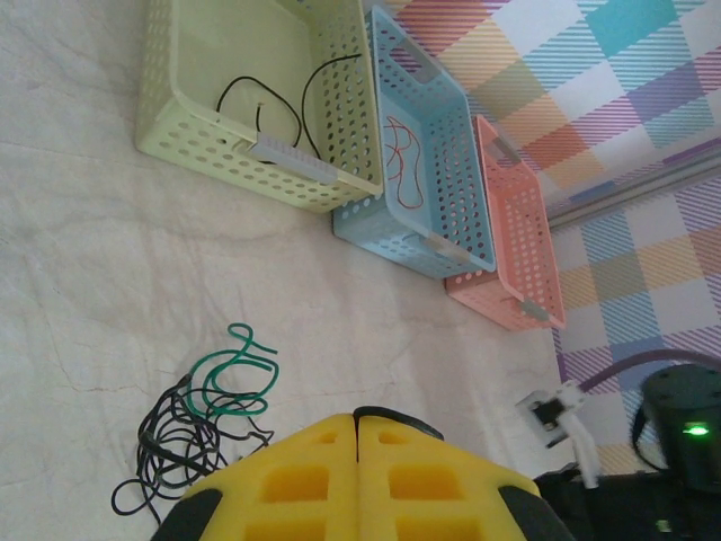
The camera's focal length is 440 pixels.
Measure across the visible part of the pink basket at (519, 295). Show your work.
Physical size ≈ 32.4 cm
Edge pixels: (476, 117), (509, 329)
Size in the image = √((509 - 476)² + (329 - 117)²) = 215 px
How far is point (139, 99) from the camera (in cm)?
33.7
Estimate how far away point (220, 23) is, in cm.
43.8
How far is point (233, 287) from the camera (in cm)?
36.1
